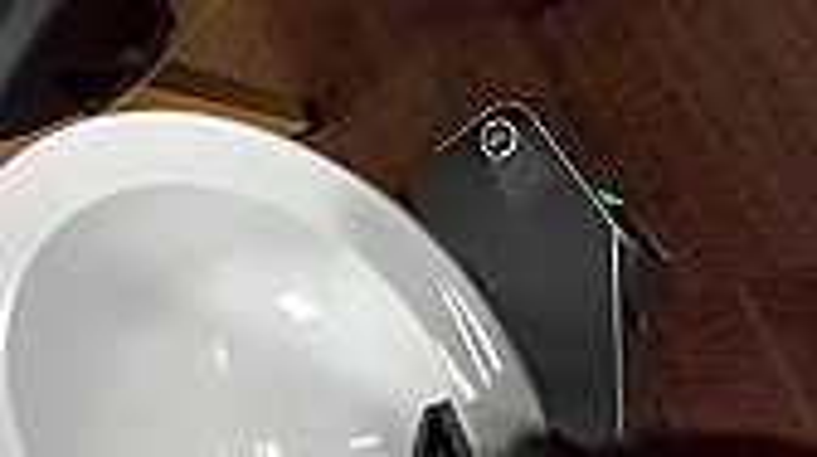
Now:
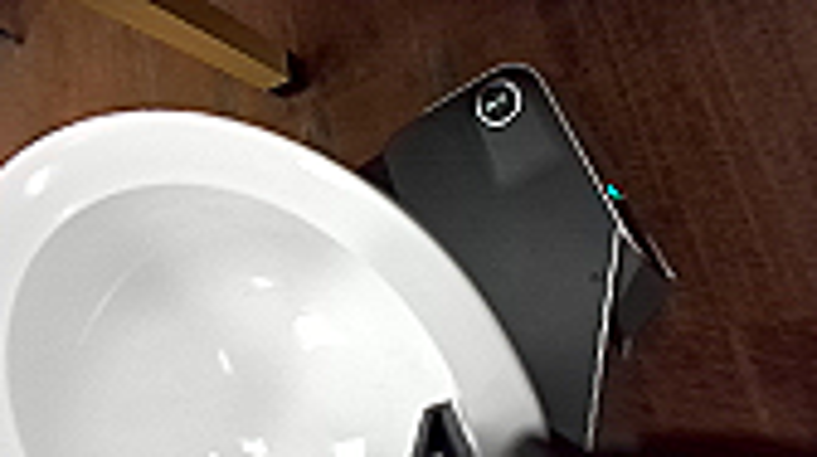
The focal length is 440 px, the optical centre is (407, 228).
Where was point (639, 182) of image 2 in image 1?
[634, 170]
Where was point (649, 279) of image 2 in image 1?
[650, 266]
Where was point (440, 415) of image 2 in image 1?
on the gripper
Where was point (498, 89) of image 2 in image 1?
[497, 128]
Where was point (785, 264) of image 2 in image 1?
[774, 223]
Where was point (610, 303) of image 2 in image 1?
[618, 293]
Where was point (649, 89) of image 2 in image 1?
[629, 86]
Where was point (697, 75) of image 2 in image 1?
[670, 67]
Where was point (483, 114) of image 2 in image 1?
[487, 149]
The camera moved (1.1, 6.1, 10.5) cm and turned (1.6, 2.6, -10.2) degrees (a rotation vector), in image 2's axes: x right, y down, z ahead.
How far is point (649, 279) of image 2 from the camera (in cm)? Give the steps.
In image 1: (650, 266)
Lens distortion: small
Without the rotation = (650, 266) rotated by (-1.6, -2.6, 10.2) degrees = (614, 317)
Disparity in y = 317 - 279 = 38 px
Pixels from centre = 317 - 228 = 89 px
Depth = (focal length * move down - pixels from centre * move ahead) / disparity = (440 * 6.1 - 89 * 10.5) / 38 = (2684 - 934.5) / 38 = 1749.5 / 38 = 46.0 cm
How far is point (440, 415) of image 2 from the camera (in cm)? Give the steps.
In image 1: it moves with the camera, so can't triangulate
Depth: about 13.0 cm
